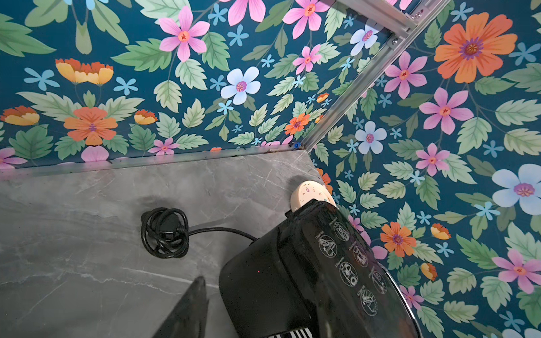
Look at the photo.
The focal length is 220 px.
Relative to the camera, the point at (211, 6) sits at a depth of 11.8 inches.
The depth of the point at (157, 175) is 17.9 inches.
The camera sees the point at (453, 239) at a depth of 20.7 inches.
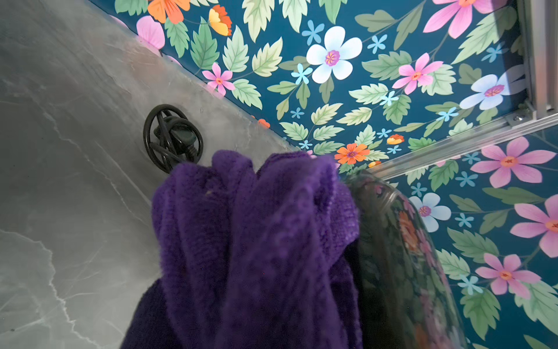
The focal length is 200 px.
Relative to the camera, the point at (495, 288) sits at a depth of 13.7 inches.
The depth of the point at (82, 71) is 9.5 inches.
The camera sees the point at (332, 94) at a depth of 15.5 inches.
